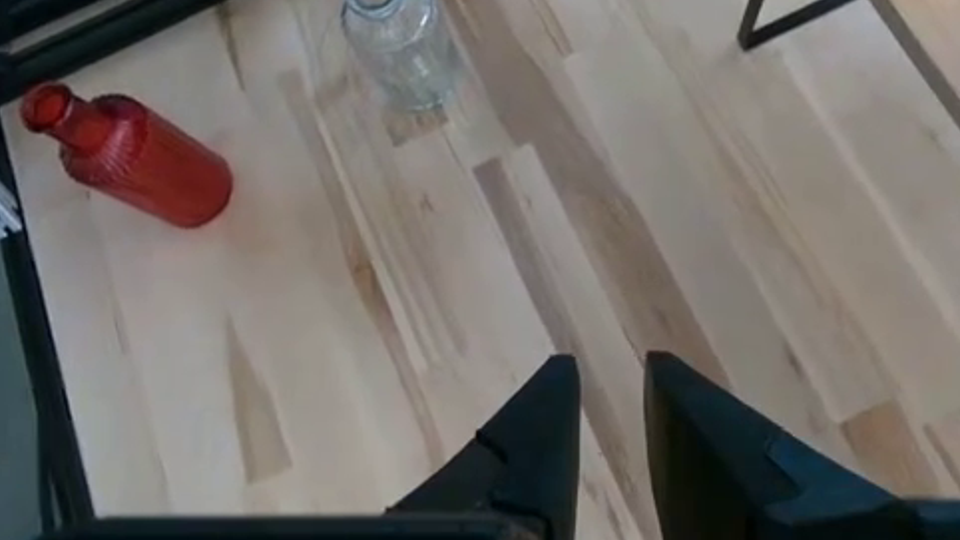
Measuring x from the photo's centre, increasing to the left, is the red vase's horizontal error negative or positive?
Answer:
Positive
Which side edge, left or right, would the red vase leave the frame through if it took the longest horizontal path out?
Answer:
Right
